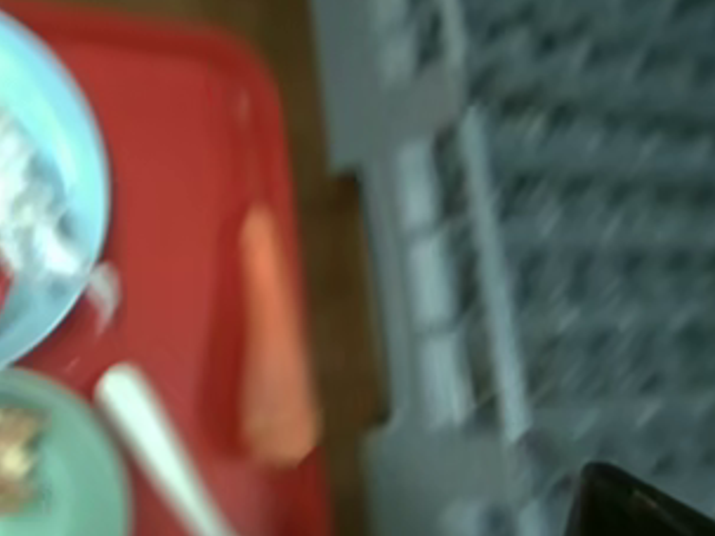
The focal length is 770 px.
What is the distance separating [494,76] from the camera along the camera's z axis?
51.9 cm

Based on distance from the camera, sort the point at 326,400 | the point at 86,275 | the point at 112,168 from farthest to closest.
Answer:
1. the point at 326,400
2. the point at 112,168
3. the point at 86,275

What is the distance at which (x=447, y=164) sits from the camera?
1.334 ft

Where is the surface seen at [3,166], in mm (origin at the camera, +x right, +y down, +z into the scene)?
(-161, -46, 326)

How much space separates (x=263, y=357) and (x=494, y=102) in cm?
24.4

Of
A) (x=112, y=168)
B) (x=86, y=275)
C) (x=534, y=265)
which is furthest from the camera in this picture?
(x=534, y=265)

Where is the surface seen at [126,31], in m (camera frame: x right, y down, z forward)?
(-0.119, -0.123, 0.379)

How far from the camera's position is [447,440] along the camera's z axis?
403mm

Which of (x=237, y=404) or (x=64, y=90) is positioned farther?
(x=237, y=404)

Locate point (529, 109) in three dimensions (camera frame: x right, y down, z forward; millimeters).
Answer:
(110, -105, 530)

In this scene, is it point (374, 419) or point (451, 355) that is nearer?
point (451, 355)

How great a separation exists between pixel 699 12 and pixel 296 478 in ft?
1.537

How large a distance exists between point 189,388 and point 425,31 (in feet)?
0.731

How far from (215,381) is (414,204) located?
0.140m

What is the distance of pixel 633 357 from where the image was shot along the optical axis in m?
0.560

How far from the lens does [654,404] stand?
21.91 inches

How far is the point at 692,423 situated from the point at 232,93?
381mm

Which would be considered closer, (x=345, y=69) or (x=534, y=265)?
(x=345, y=69)

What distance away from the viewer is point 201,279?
0.392 metres

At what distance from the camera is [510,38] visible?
0.526m

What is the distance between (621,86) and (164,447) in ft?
1.318

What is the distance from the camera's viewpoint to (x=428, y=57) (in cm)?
41.2

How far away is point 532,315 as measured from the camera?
514 mm
